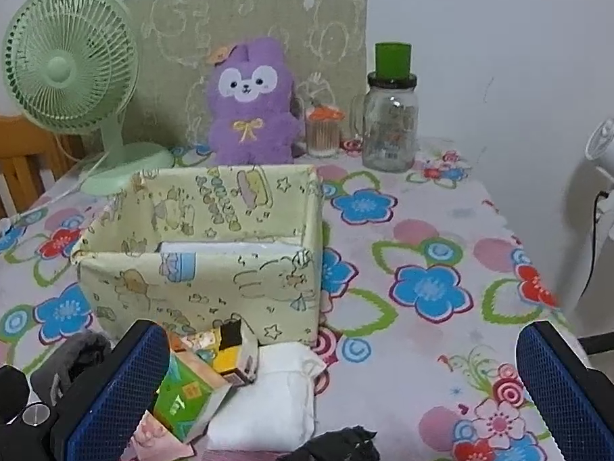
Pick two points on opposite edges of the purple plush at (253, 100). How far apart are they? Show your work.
True size: about 12.9 cm
Endpoints: (208, 102), (291, 100)
Size in the image = sqrt((291 - 208)^2 + (102 - 100)^2) = 83 px
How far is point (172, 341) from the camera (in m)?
0.260
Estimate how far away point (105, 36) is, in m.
0.439
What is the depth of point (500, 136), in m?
0.749
